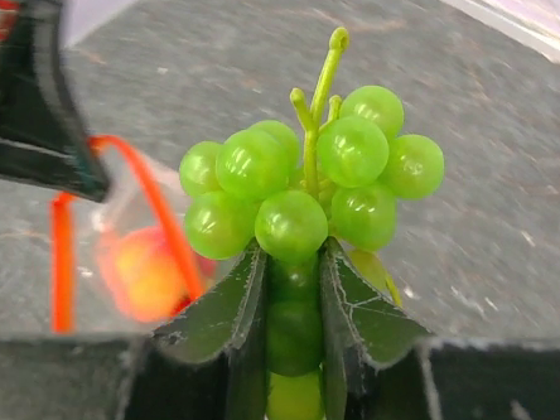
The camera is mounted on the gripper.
Would you say the surface at column 133, row 226 lies more than 500 millimeters from where the camera is? Answer in JSON. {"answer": false}
farther from camera: the surface at column 371, row 110 or the surface at column 75, row 313? Answer in JSON. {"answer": "surface at column 75, row 313"}
Depth reading at the surface at column 115, row 373 in mm? Answer in JSON. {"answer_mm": 33}
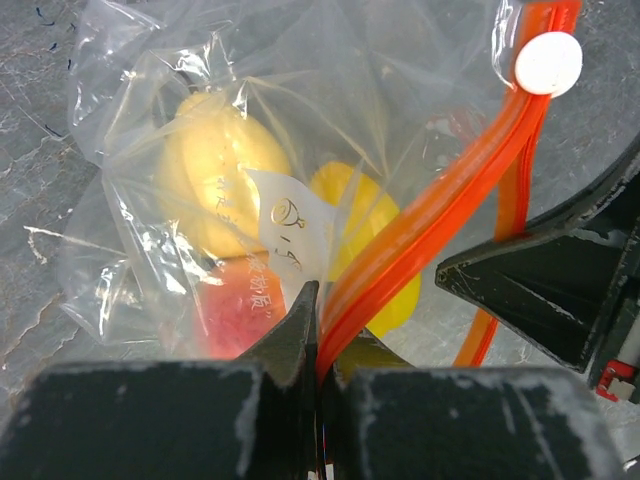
Would you say the surface at column 618, row 226 lies more than 84 millimeters from where the camera is? Answer in JSON. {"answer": true}
farther from camera: the surface at column 524, row 351 or the surface at column 100, row 111? Answer in JSON. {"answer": "surface at column 524, row 351"}
Depth reading at the surface at column 16, row 389 in mm? Answer in JSON. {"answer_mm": 237}
